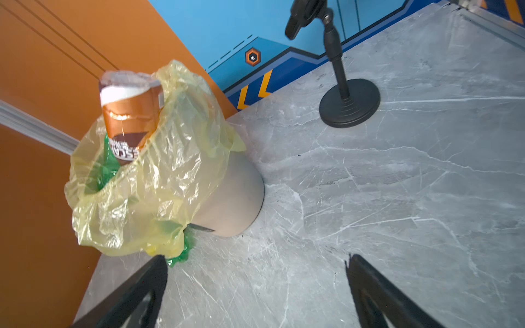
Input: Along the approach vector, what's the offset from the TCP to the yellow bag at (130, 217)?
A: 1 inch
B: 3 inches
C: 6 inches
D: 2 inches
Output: B
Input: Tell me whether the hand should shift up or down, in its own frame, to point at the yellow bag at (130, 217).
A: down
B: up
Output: A
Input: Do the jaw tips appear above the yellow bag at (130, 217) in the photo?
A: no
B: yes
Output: A
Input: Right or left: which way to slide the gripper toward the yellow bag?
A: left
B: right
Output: A
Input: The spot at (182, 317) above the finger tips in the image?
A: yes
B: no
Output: B
